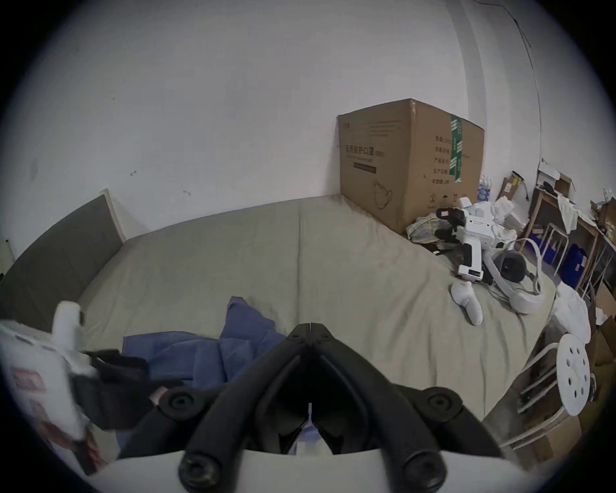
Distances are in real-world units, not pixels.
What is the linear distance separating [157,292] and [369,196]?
919mm

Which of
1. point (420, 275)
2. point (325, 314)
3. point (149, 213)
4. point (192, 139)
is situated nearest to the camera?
point (325, 314)

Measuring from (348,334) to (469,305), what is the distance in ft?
1.000

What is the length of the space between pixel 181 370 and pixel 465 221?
798 mm

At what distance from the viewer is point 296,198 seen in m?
1.116

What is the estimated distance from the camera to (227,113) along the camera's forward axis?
0.771 m

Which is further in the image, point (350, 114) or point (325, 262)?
point (350, 114)

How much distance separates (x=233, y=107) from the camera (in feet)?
2.501

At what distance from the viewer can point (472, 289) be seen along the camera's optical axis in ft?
1.217

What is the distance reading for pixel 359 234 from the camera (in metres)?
0.662

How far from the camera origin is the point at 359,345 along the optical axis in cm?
30.3

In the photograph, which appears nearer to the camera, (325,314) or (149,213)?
(325,314)

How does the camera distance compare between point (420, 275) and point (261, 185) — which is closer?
point (420, 275)

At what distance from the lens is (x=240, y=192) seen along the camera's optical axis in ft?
3.295

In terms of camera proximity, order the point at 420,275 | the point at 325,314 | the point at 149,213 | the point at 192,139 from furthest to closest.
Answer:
1. the point at 149,213
2. the point at 192,139
3. the point at 420,275
4. the point at 325,314

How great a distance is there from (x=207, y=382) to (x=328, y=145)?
116.2 cm

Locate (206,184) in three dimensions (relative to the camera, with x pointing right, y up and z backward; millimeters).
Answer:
(-572, 349, -927)

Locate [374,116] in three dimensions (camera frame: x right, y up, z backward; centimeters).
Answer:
(27.3, 53.6, -62.0)

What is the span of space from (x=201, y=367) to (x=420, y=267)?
1.886ft

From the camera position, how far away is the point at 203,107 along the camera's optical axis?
0.712 m

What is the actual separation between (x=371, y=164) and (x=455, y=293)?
62.3 centimetres

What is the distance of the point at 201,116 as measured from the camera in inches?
28.78

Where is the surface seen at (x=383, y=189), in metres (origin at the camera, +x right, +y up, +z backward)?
(0.309, 0.234, -0.707)
